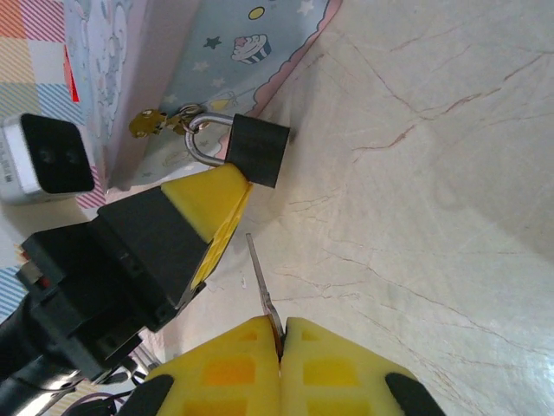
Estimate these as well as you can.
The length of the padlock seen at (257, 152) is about 0.051m.
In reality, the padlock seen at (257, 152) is 0.025m wide.
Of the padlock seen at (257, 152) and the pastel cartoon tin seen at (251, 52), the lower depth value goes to the pastel cartoon tin.
